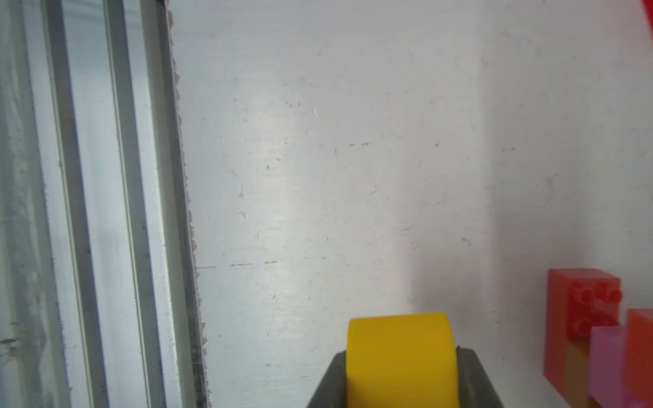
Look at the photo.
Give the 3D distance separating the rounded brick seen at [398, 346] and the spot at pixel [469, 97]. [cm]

I get 13.9cm.

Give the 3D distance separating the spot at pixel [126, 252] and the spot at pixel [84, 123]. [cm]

I get 7.0cm.

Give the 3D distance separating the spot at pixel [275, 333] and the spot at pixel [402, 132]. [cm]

I get 13.2cm.

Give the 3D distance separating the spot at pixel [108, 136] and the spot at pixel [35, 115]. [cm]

I get 3.8cm.

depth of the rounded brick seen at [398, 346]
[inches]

3.2in from the camera.

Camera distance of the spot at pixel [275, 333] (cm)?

Around 18.2cm.

